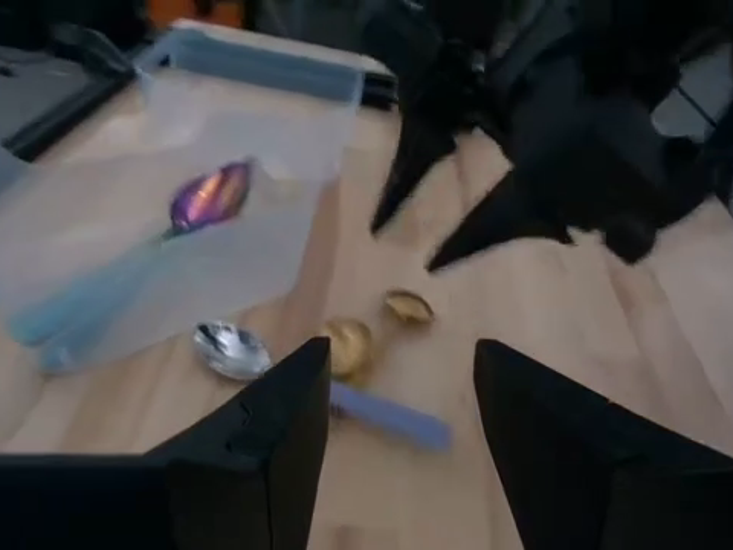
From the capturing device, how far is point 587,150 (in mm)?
165

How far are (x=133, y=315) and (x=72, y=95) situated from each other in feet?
0.988

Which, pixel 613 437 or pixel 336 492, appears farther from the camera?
pixel 336 492

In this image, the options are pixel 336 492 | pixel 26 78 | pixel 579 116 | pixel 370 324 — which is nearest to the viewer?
pixel 579 116

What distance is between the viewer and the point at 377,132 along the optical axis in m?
0.586

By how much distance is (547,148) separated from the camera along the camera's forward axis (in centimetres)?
17.7

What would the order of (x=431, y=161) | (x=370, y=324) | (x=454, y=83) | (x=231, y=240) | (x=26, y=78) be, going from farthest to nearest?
(x=26, y=78) → (x=231, y=240) → (x=370, y=324) → (x=431, y=161) → (x=454, y=83)

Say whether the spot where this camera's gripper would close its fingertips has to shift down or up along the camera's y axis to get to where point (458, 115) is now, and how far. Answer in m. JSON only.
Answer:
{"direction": "up", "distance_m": 0.092}

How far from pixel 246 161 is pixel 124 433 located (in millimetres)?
219

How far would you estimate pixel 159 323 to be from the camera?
322mm

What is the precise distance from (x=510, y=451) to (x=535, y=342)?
0.302 meters

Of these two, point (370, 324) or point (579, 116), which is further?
point (370, 324)

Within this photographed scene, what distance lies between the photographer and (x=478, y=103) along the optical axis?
0.726 feet

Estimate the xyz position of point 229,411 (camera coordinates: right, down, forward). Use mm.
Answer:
(-19, 19, 69)

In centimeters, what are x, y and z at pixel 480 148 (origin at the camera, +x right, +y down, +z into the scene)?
(13.7, -15.2, 59.9)

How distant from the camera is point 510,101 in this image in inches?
8.27

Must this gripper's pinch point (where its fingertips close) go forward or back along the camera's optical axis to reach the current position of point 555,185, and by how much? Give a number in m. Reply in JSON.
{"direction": "forward", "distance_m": 0.068}

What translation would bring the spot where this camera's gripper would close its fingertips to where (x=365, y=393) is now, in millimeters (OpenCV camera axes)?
(-10, 54, 201)

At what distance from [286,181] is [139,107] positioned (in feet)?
0.646

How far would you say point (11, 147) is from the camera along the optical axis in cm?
41.2

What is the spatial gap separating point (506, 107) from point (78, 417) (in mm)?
268

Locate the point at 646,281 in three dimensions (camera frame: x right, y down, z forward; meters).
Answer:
(0.259, 0.006, 0.455)

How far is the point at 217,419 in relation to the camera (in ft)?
0.221

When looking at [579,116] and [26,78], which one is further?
[26,78]

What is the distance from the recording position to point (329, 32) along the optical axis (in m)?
3.046

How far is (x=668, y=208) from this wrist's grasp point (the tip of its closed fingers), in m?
0.121

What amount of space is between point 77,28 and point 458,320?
2910mm
